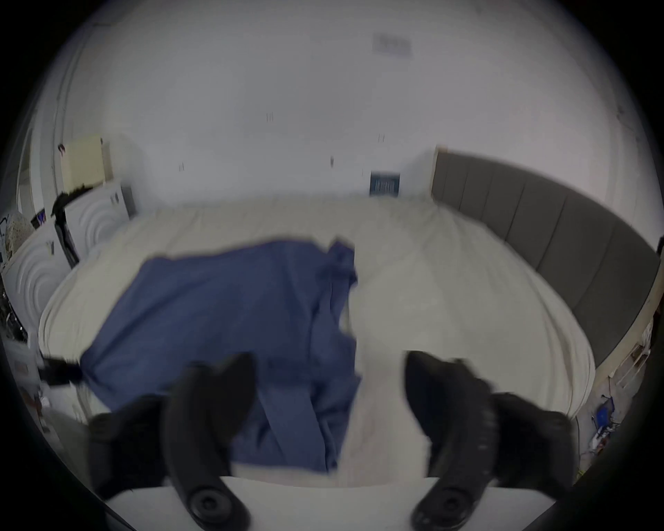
pixel (303, 402) camera range: 20 cm
Distance (pixel (194, 290), pixel (284, 339)): 24 cm
measured depth of pixel (194, 290): 36 cm
estimated depth of pixel (434, 111): 80 cm
